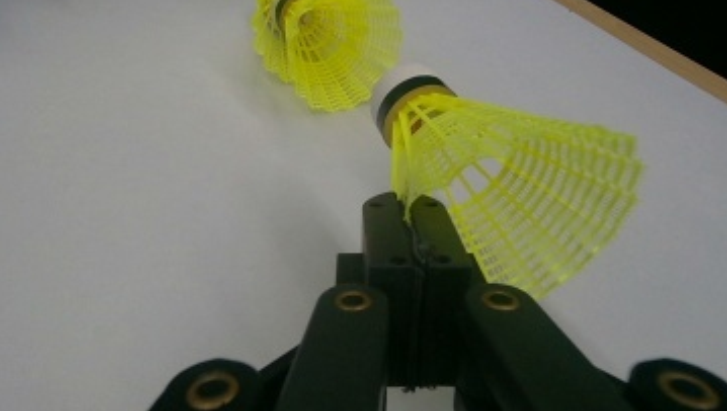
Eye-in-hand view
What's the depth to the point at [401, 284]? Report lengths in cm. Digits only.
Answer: 8.0
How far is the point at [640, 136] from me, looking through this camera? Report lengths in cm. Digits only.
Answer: 27.3
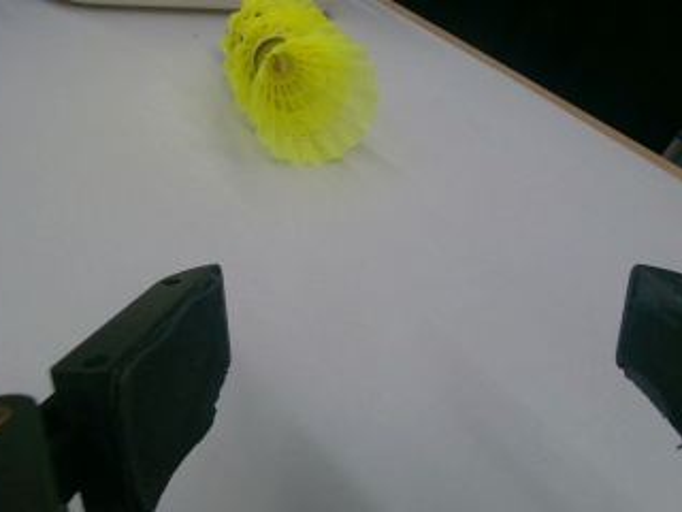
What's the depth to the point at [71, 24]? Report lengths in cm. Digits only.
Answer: 29.0
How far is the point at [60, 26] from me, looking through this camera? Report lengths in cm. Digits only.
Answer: 28.6
